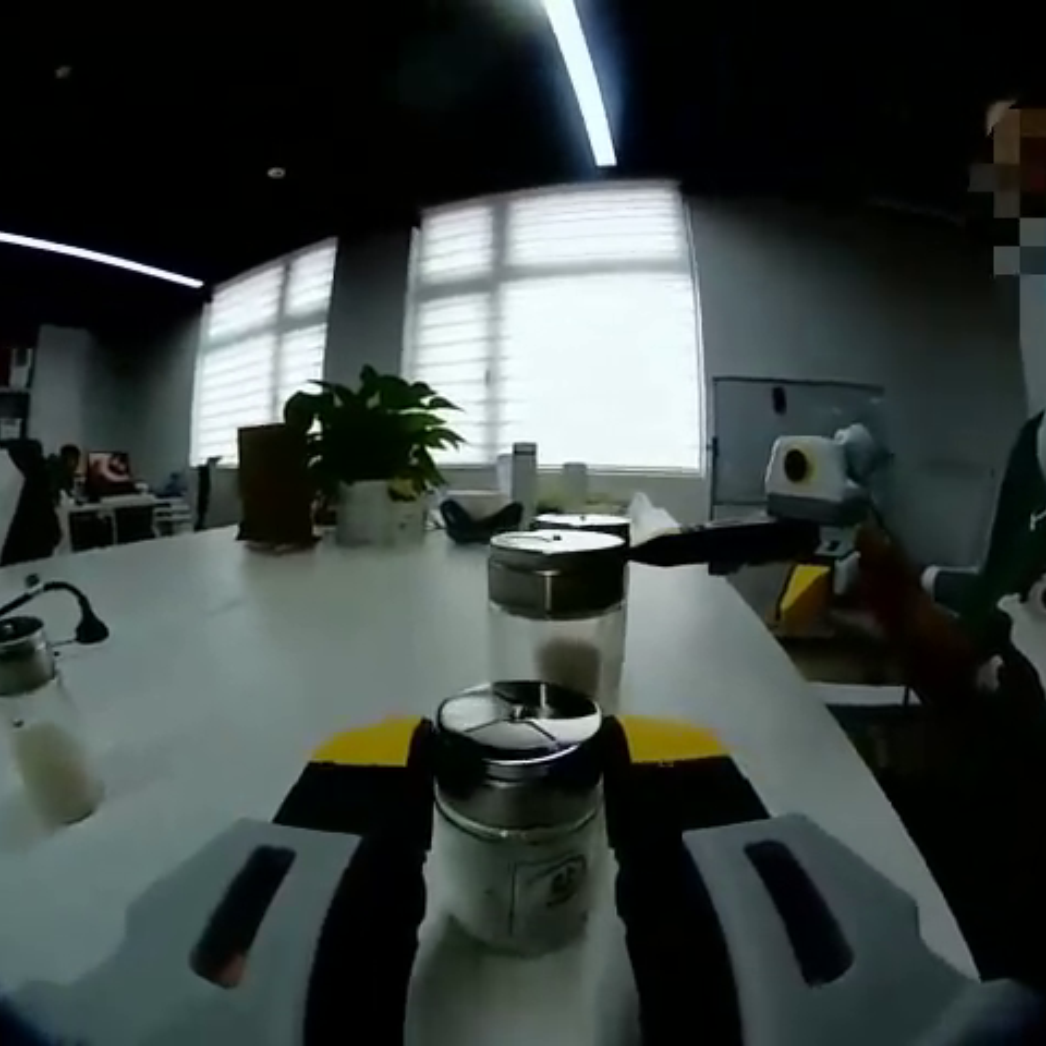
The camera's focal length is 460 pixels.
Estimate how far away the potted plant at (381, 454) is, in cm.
94.6
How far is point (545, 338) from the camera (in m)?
2.37
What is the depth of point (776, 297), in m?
1.92
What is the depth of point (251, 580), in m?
0.55
